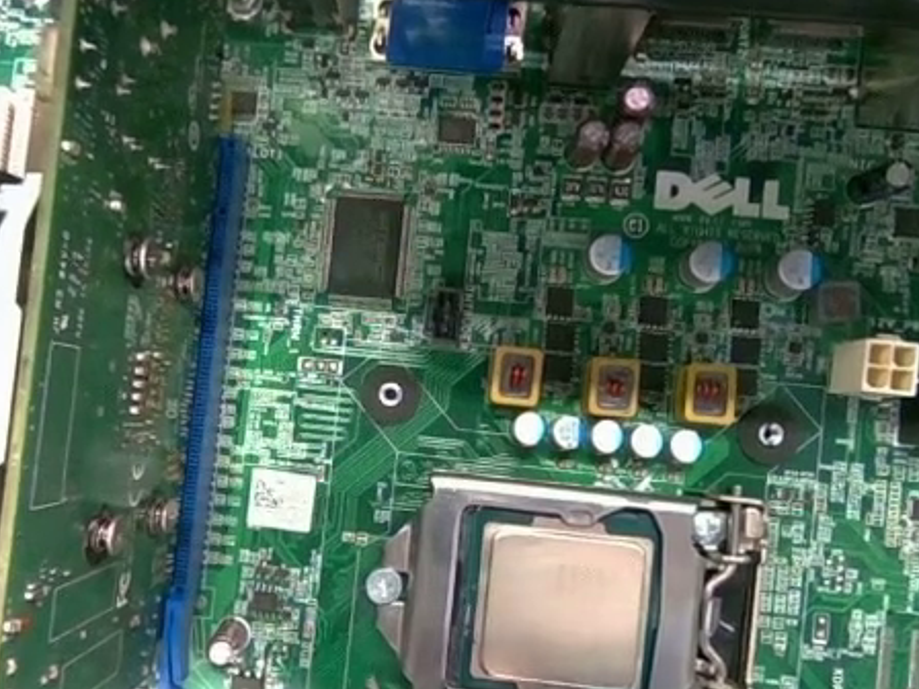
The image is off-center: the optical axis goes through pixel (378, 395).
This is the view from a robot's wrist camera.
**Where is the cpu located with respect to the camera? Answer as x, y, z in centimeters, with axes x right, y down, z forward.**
(3.5, 4.0, 15.6)

